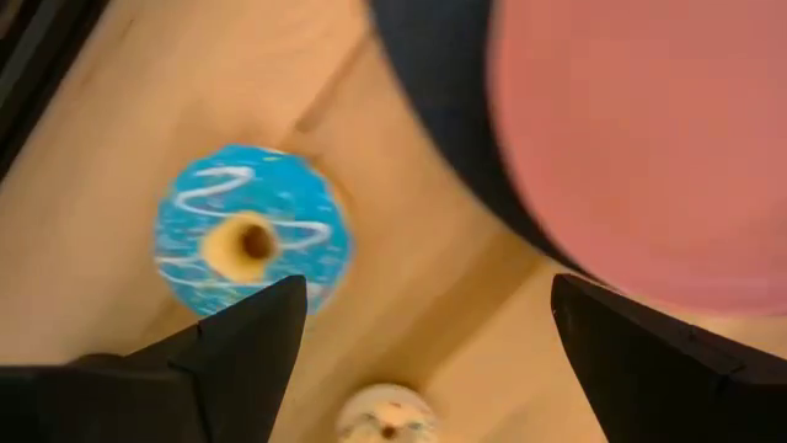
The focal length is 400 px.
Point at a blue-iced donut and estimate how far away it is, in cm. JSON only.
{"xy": [261, 180], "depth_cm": 16.4}
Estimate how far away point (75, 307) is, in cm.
21.1
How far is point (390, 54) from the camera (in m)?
0.17
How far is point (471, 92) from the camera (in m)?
0.17
